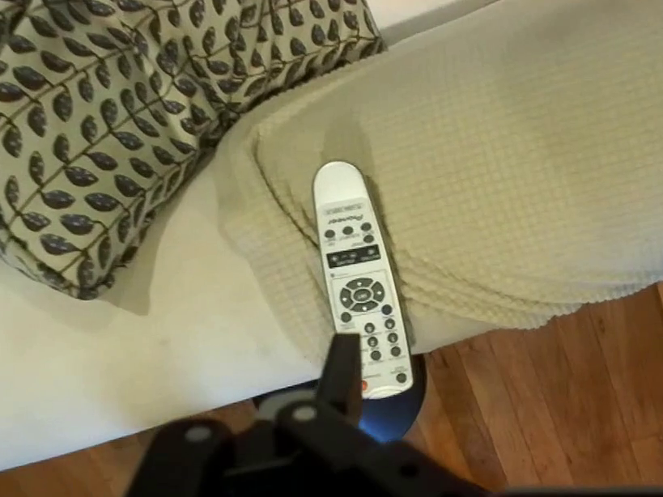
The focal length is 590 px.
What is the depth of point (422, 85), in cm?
42.5
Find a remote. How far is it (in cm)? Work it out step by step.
Pixel: (353, 248)
Opposite edges: (332, 162), (386, 396)
Size in pixels = √((386 − 332)² + (396 − 162)²) = 240 px
Physical size ≈ 16.6 cm
Distance = focal length × physical size / size in pixels = 590 × 16.6 / 240 = 40.8 cm
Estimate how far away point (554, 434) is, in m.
1.139
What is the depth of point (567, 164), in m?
0.385
